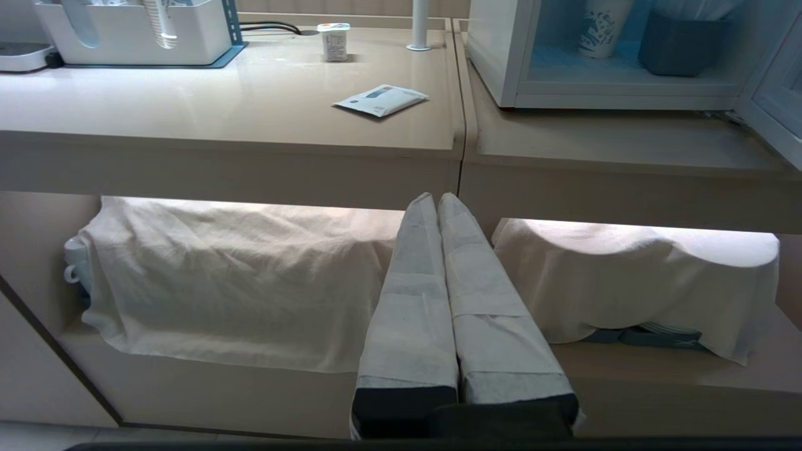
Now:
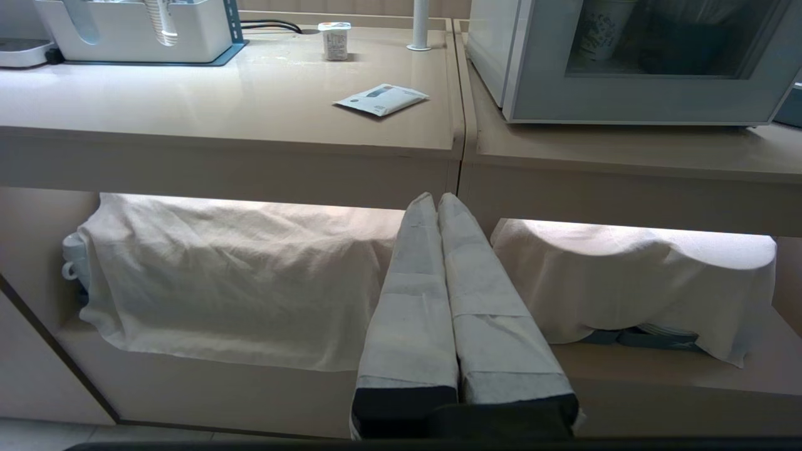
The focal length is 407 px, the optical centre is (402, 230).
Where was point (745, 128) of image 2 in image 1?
[746, 125]
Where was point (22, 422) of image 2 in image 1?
[26, 425]
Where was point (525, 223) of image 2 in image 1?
[526, 222]
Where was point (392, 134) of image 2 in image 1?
[392, 135]
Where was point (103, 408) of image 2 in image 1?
[105, 411]
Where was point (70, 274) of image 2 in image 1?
[72, 277]
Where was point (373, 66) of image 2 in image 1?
[373, 66]
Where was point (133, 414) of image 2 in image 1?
[136, 416]
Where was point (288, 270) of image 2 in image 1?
[289, 272]
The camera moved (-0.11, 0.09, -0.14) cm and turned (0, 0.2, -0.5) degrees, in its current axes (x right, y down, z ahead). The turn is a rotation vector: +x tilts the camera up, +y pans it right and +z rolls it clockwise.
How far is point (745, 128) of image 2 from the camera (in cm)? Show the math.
Same point in image 1: (746, 125)
Lens distortion: small
With the camera's turn undone = (746, 125) rotated by (0, -0.2, 0.5) degrees = (744, 128)
Disparity in x = 744 − 745 = -1 px, too small to triangulate
Estimated depth ≈ 60.3 cm
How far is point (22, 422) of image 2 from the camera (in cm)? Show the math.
Same point in image 1: (26, 425)
Lens distortion: small
With the camera's turn undone = (26, 425) rotated by (0, -0.2, 0.5) degrees = (22, 422)
Disparity in x = 22 − 22 = 0 px, too small to triangulate
Estimated depth ≈ 110.6 cm
